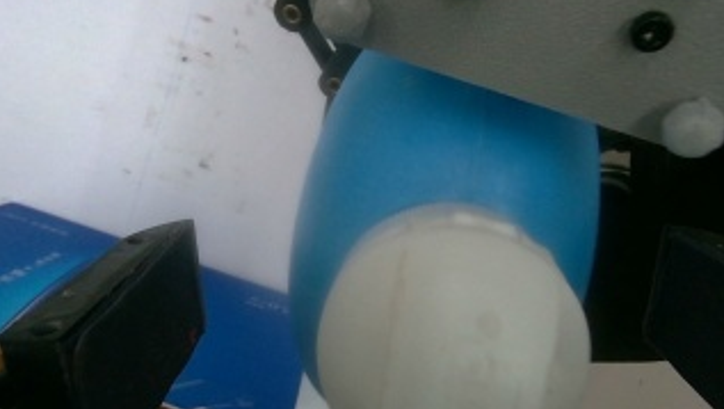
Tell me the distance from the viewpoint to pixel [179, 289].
9.1 centimeters.
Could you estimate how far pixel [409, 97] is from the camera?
10.0 centimeters.
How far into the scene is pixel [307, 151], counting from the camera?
36.9 centimeters.
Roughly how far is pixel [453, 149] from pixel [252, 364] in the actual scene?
23.3 centimeters.
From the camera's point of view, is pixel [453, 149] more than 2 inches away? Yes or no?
Yes.
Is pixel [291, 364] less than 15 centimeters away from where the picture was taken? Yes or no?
No.
